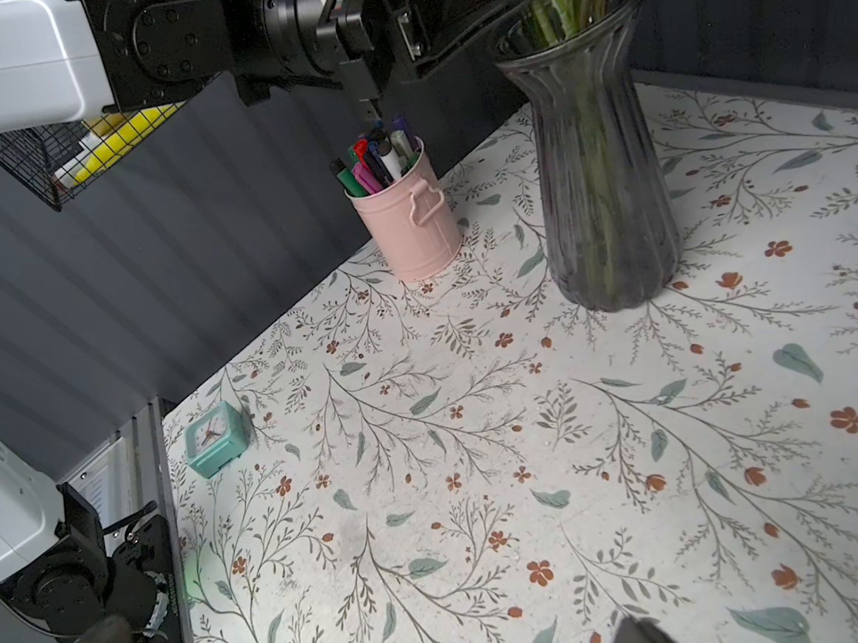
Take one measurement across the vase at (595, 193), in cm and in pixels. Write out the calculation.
True span ≈ 20.0 cm
Edges: (571, 37), (613, 310)
Span in pixels = √((613 - 571)² + (310 - 37)²) = 276 px
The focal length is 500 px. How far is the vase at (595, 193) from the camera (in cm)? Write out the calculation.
Distance = focal length × true span / span in pixels = 500 × 20.0 / 276 = 36.2 cm
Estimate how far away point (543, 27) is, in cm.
29.6
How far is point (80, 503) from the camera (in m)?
0.431
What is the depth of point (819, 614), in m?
0.252
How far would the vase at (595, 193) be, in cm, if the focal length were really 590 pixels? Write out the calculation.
Distance = focal length × true span / span in pixels = 590 × 20.0 / 276 = 42.8 cm
